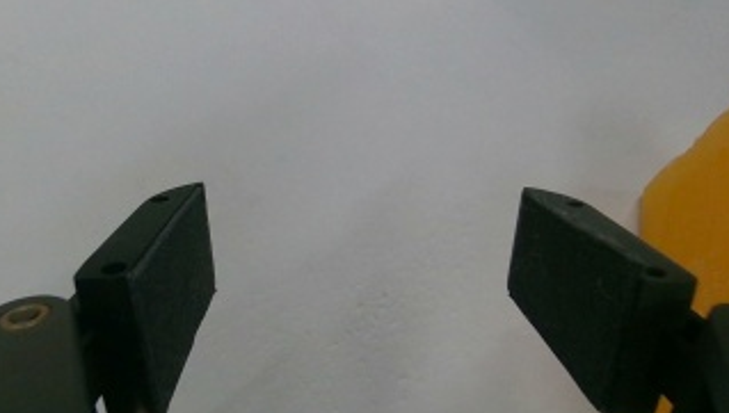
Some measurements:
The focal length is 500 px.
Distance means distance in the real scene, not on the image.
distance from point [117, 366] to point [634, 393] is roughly 8.3 centimeters
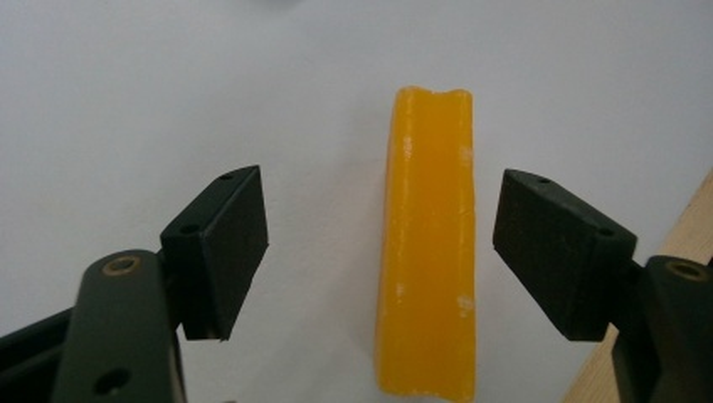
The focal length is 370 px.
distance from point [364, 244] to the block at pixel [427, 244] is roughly 6.7 centimeters
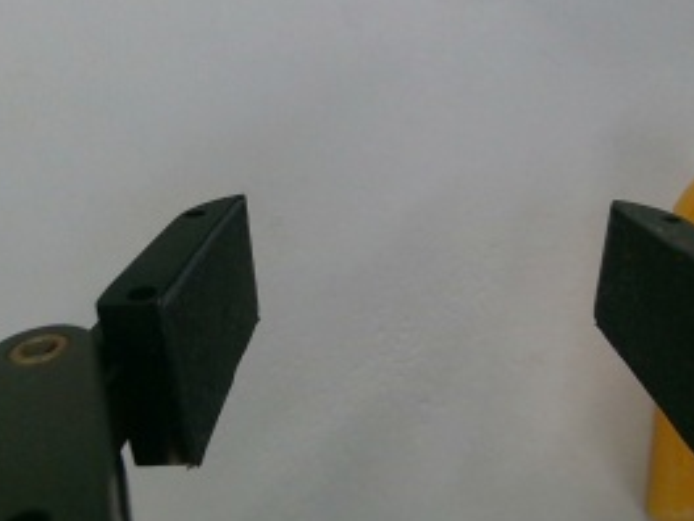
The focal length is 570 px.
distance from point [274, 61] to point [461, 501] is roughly 18.2 centimeters
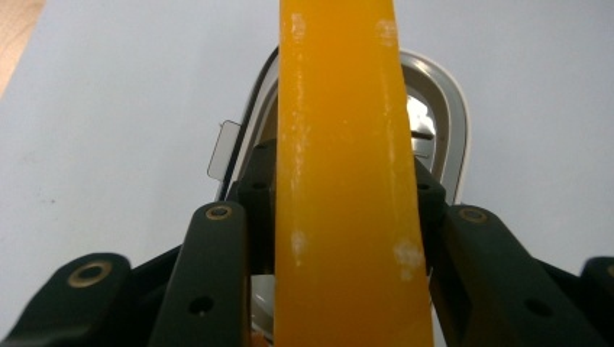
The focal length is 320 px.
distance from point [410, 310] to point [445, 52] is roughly 15.8 centimeters
